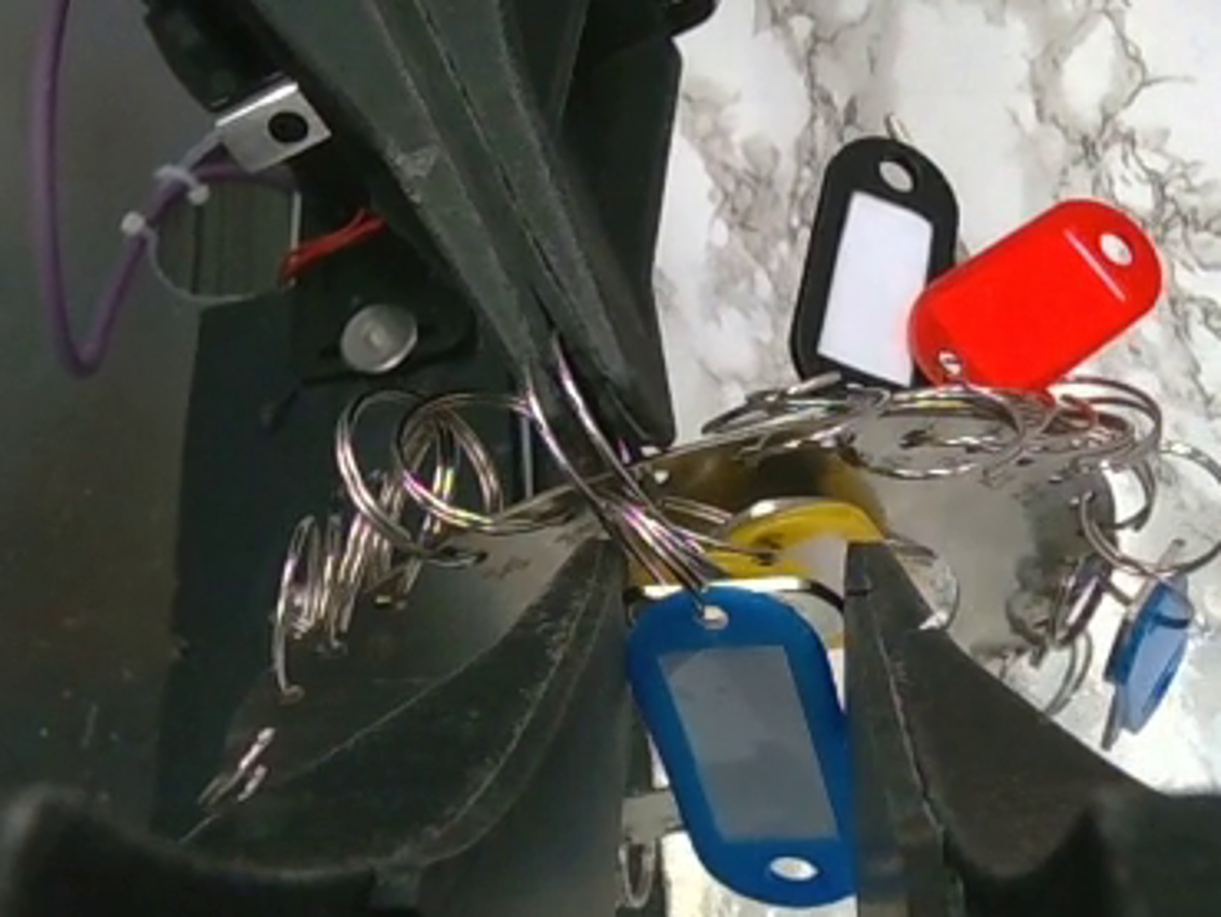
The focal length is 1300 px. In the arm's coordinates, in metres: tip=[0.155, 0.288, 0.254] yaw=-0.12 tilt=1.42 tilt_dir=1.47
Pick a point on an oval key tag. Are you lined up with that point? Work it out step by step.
Oval key tag: at (729, 673)
Where the gripper would land, going straight down: (739, 572)
Gap right in the picture ≈ 0.001 m
Gap up in the picture ≈ -0.014 m
Picture right, in the arm's axes = (cos(yaw), sin(yaw)) = (cos(-0.12), sin(-0.12)) = (0.993, -0.120)
Picture up, in the arm's axes = (-sin(yaw), cos(yaw)) = (0.120, 0.993)
Move = gap right · picture right + gap up · picture up = 0.001 · (0.993, -0.120) + (-0.014) · (0.120, 0.993) = (-0.001, -0.014) m
Goal = tip + move = (0.155, 0.288) + (-0.001, -0.014) = (0.154, 0.274) m
Length of the move = √((-0.001)² + (-0.014)²) = 0.014 m
Lined up (within 0.02 m)? 0.014 < 0.02, so yes
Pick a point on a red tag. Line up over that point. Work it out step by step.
Red tag: at (1067, 279)
Where the gripper would land, going straight down: (739, 572)
Gap right in the picture ≈ 0.044 m
Gap up in the picture ≈ 0.054 m
Picture right, in the arm's axes = (cos(yaw), sin(yaw)) = (cos(-0.12), sin(-0.12)) = (0.993, -0.120)
Picture up, in the arm's axes = (-sin(yaw), cos(yaw)) = (0.120, 0.993)
Move = gap right · picture right + gap up · picture up = 0.044 · (0.993, -0.120) + 0.054 · (0.120, 0.993) = (0.050, 0.048) m
Goal = tip + move = (0.155, 0.288) + (0.050, 0.048) = (0.205, 0.336) m
Length of the move = √(0.050² + 0.048²) = 0.069 m
Lined up before the move (within 0.02 m)? 0.069 ≥ 0.02, so no
